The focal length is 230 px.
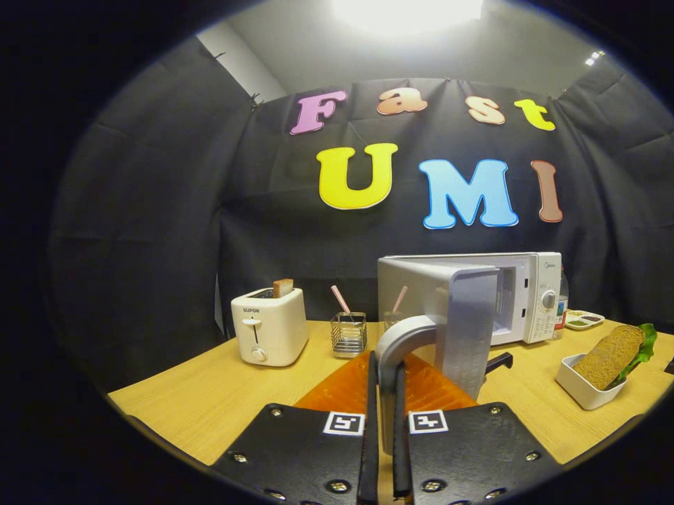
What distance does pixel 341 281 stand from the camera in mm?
793

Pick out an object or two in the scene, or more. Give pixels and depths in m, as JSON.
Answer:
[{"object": "microwave", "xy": [527, 294], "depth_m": 0.354}]

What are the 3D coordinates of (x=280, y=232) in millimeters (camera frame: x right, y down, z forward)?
(-216, -87, 853)

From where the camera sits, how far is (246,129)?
1001 mm

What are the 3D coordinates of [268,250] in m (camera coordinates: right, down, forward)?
(-0.267, -0.010, 0.867)

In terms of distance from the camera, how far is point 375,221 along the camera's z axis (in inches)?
30.00

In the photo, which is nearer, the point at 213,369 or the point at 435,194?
the point at 213,369

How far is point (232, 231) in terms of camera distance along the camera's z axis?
0.910 m

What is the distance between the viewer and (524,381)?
0.222 m

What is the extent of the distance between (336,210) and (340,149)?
0.968ft

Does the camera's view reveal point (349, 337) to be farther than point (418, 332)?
Yes

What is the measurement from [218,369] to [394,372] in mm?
442

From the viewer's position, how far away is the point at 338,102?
88.6 cm

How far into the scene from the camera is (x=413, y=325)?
0.116 m

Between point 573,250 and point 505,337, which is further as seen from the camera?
point 573,250

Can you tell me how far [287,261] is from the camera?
846 millimetres

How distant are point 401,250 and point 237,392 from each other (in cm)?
65.7

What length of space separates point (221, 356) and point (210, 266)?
535 millimetres
